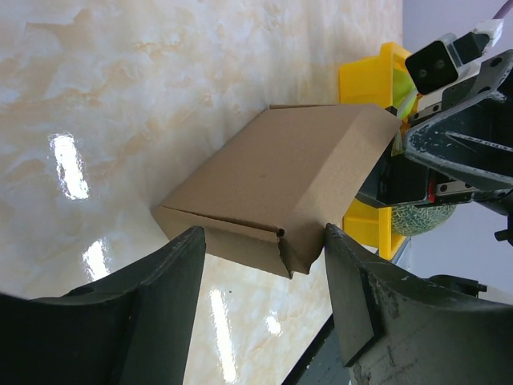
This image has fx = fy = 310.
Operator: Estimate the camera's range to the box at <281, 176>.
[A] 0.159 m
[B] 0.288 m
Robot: [A] 0.159 m
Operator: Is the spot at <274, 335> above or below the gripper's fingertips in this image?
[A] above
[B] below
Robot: [B] below
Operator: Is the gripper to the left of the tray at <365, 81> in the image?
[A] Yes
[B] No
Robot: [A] Yes
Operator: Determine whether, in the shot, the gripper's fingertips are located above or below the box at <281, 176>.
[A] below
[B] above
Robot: [A] below
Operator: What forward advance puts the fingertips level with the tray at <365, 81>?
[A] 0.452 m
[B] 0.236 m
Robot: [B] 0.236 m
